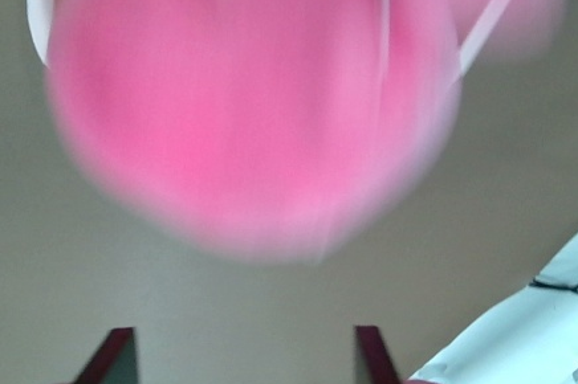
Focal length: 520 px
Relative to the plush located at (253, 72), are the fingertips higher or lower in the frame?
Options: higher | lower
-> lower
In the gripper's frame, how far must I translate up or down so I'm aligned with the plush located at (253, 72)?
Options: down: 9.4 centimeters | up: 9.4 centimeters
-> up: 9.4 centimeters
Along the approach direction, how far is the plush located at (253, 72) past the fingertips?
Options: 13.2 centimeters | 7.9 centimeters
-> 13.2 centimeters
